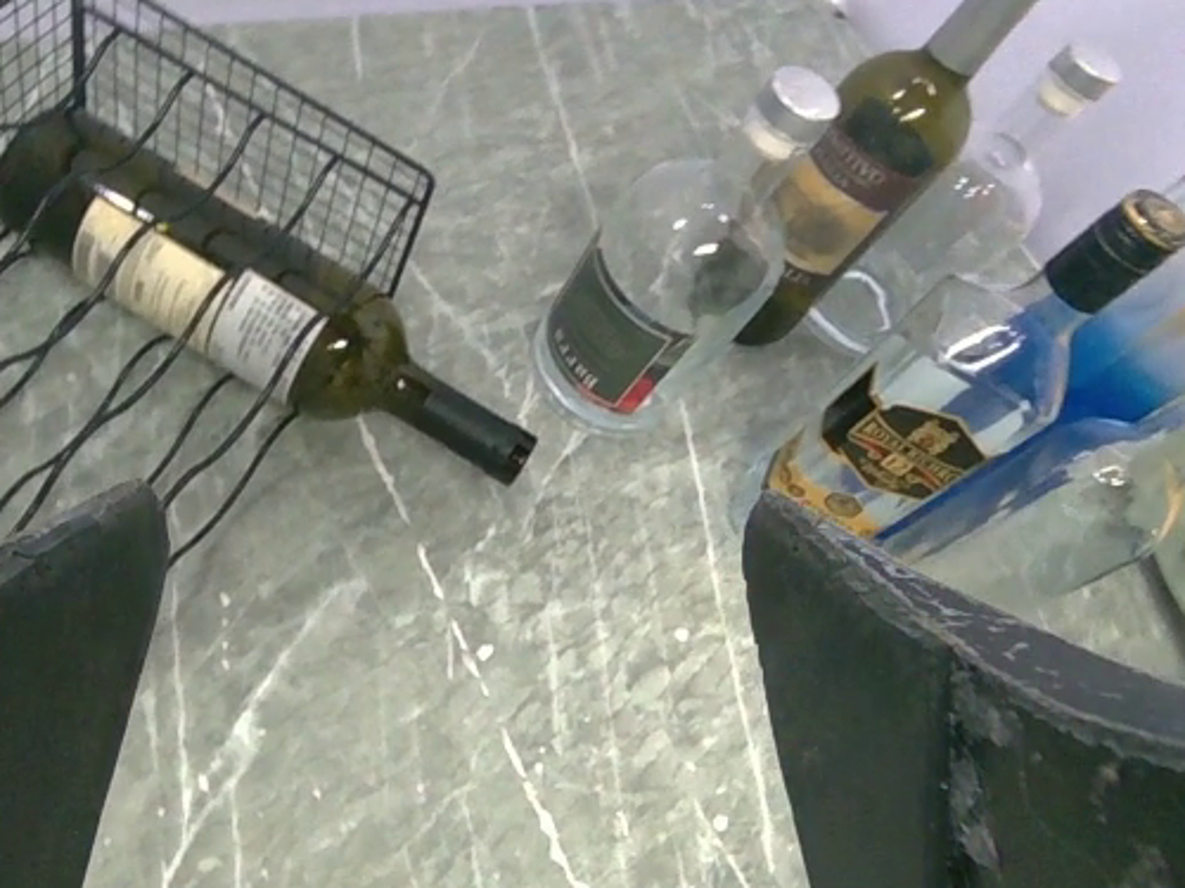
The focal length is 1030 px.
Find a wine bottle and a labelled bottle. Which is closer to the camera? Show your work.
Wine bottle: pixel (122, 207), depth ≈ 48.3 cm
Labelled bottle: pixel (958, 230), depth ≈ 61.8 cm
Comparison: 48.3 < 61.8
Closer: wine bottle
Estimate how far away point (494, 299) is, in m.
0.632
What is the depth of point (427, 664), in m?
0.497
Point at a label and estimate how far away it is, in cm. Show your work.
Pixel: (617, 349)
Edges: (564, 290), (656, 382)
Apparent span = √((656 − 564)² + (382 − 290)²) = 130 px
Actual span ≈ 6.9 cm
Depth = focal length × actual span / apparent span = 1030 × 6.9 / 130 = 54.7 cm
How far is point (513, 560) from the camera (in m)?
0.540
